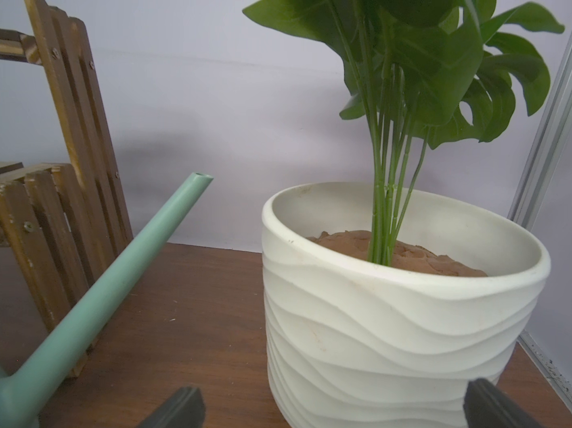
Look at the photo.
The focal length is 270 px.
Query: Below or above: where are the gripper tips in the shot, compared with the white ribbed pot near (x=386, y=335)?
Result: In the shot, the gripper tips are below the white ribbed pot near (x=386, y=335).
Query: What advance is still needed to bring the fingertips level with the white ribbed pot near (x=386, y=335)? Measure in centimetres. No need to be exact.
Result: Around 4cm forward.
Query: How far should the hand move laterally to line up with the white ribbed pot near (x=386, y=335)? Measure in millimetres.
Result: From here, 30mm to the right.
